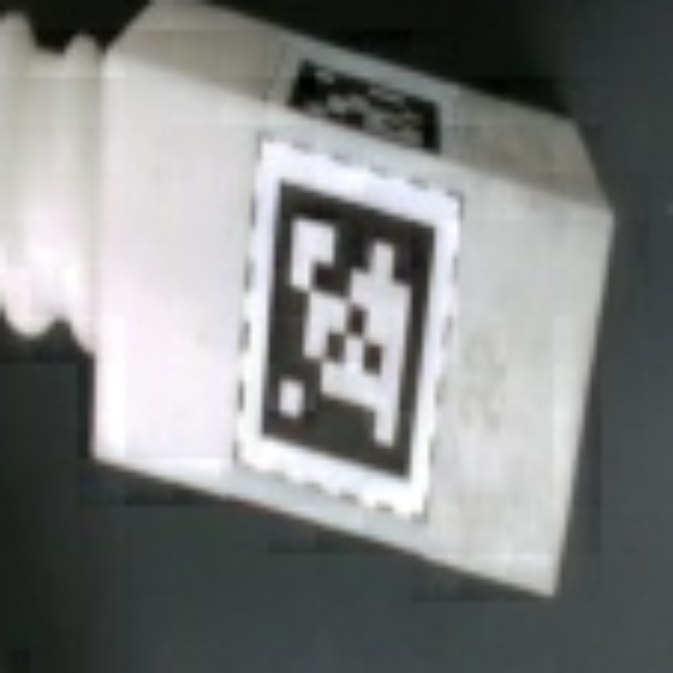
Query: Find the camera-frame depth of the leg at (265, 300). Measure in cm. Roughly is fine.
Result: 12 cm
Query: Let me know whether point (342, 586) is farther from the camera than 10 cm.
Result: yes
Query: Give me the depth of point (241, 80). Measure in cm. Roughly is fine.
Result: 12 cm
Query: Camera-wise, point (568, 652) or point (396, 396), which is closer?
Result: point (396, 396)
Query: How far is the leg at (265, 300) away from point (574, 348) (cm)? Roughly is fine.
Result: 4 cm
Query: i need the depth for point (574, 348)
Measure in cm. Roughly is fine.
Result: 11 cm
